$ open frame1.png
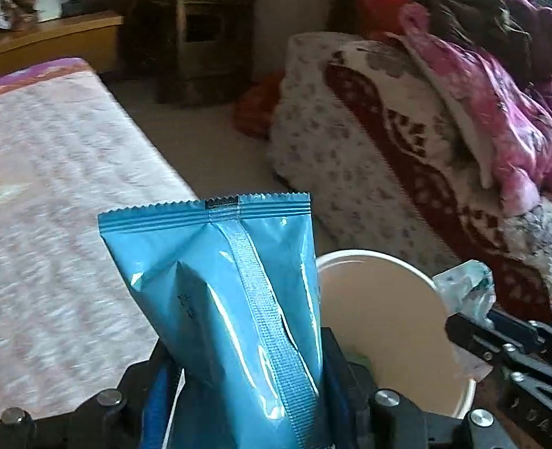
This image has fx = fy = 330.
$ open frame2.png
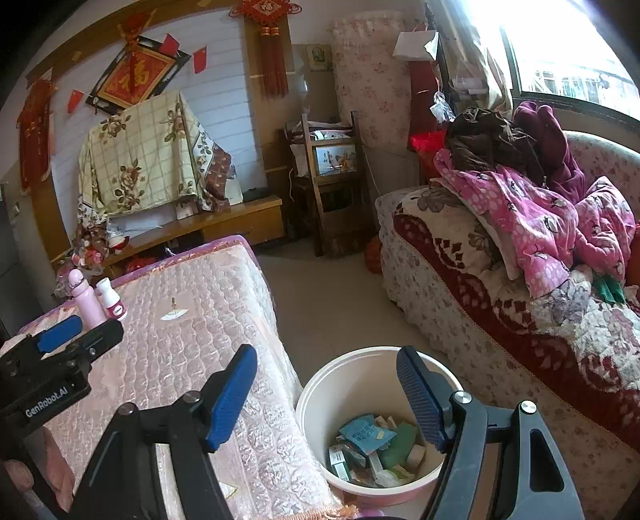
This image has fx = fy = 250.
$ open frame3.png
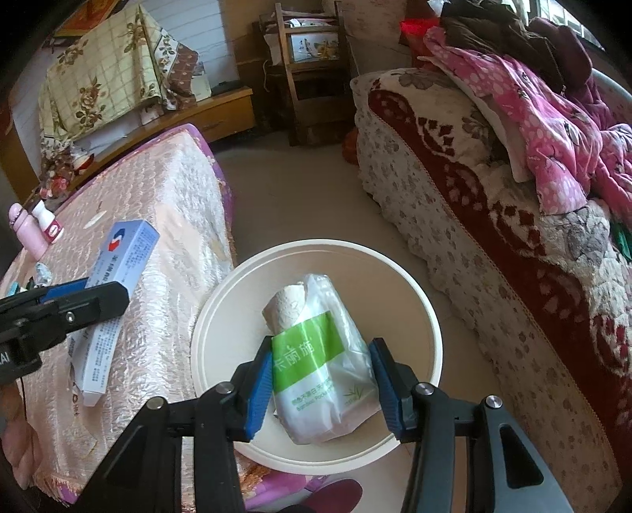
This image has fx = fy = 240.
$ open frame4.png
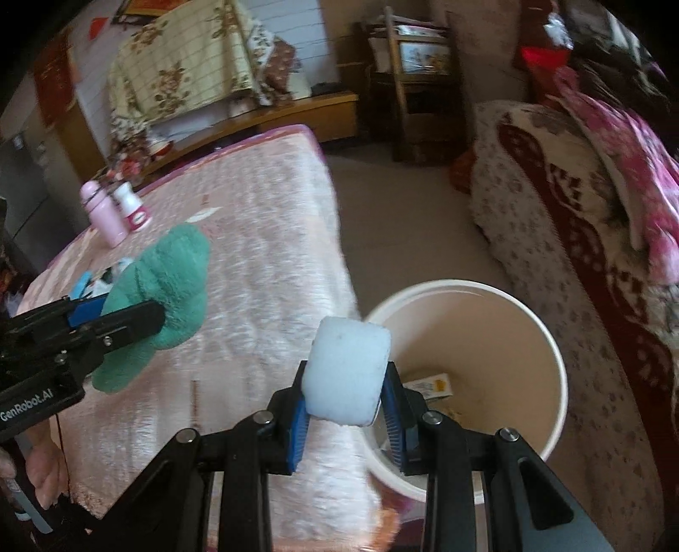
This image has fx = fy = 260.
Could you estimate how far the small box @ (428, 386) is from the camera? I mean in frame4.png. ~17.3 inches.
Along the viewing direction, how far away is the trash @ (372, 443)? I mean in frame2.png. ~16.3 inches.
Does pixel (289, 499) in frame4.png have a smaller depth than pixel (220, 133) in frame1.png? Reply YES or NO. YES.
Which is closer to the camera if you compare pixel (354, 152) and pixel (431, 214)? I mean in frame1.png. Pixel (431, 214).
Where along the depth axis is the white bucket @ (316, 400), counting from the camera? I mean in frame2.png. ~14.9 inches.
